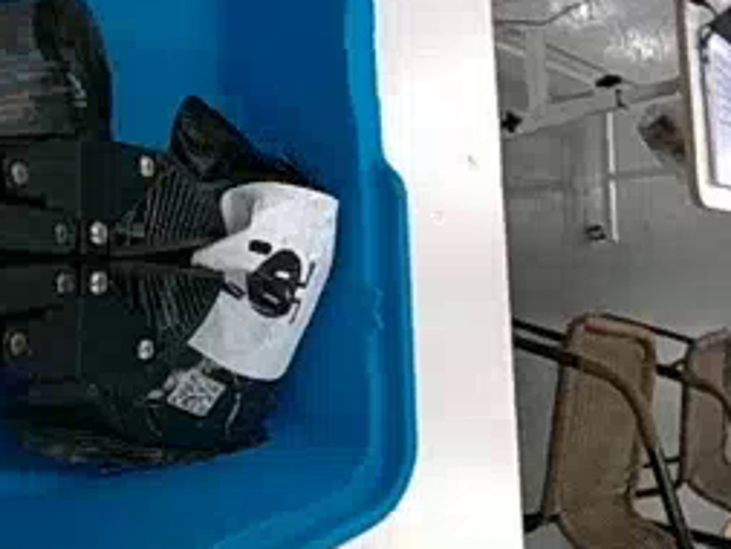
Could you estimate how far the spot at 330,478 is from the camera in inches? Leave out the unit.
8.3
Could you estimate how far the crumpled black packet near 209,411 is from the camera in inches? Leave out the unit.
8.0
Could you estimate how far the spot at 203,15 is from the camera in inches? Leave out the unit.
9.9
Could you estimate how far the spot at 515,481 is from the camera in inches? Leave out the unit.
16.0
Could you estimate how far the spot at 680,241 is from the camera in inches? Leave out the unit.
109.5
